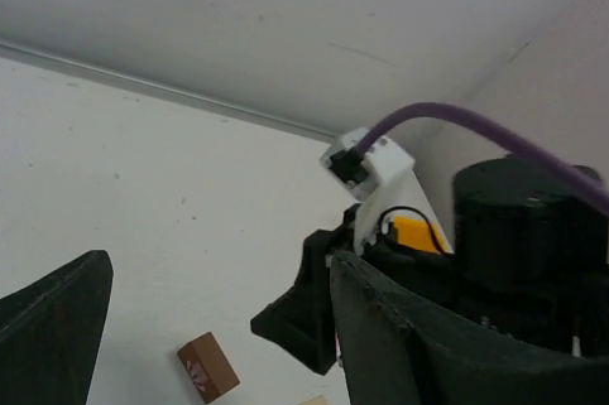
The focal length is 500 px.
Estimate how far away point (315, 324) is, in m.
0.330
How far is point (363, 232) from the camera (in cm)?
28.1
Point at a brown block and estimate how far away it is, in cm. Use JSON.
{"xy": [204, 360], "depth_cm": 45.7}
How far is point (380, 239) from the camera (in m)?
0.290
